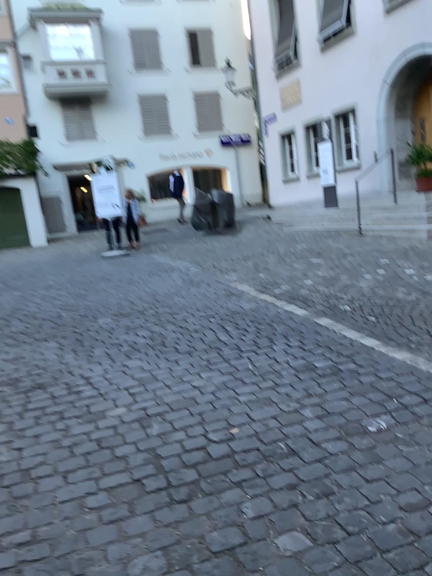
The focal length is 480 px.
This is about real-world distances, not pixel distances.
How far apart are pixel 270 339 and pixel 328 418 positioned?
4.40ft

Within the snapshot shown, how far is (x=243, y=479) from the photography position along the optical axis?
2156 millimetres

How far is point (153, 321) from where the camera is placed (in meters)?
4.72

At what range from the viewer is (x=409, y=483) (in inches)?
80.4

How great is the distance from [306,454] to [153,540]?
84cm

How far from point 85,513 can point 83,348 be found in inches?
87.2

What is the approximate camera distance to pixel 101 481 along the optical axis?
7.31 feet

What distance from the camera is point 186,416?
278 centimetres

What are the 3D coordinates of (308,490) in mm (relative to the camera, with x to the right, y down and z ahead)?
(397, 889, 2039)

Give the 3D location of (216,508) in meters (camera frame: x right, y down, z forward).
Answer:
(0.00, 0.94, 1.98)

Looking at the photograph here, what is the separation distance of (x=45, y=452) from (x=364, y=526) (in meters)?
1.63

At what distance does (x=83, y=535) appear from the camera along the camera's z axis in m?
1.89

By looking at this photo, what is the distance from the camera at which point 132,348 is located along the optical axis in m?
4.02

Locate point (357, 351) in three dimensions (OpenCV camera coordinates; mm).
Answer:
(1049, 509, 3520)

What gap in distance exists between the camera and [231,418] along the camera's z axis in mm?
2703

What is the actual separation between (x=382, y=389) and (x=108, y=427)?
1.64 meters

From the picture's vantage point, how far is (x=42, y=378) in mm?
3547

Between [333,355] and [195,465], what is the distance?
5.12 ft
